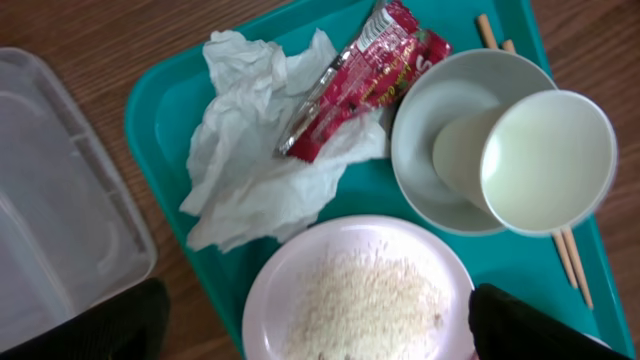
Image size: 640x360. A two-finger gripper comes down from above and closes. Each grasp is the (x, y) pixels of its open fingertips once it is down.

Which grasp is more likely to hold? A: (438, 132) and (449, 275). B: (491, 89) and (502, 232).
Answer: B

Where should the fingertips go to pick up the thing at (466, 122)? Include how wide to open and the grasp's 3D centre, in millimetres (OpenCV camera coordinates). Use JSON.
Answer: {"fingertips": [[495, 231], [526, 87]], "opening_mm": 90, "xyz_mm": [117, -12, 199]}

